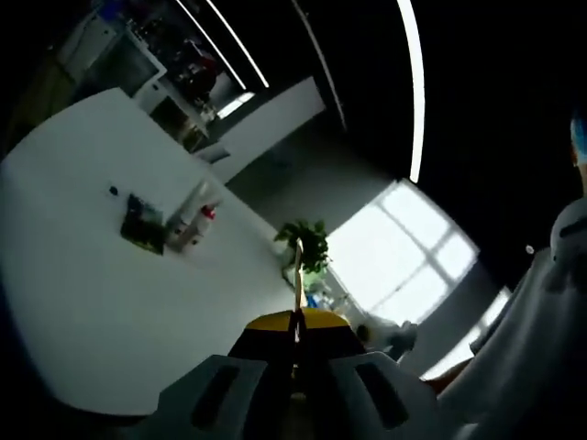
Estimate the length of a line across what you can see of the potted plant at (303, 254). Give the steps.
Physical span ≈ 44.4 cm
Edge pixels: (298, 221), (309, 283)
Apparent span = √((309 − 298)² + (283 − 221)²) = 63 px
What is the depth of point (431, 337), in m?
1.658
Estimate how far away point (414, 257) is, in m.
2.228
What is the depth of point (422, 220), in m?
2.375
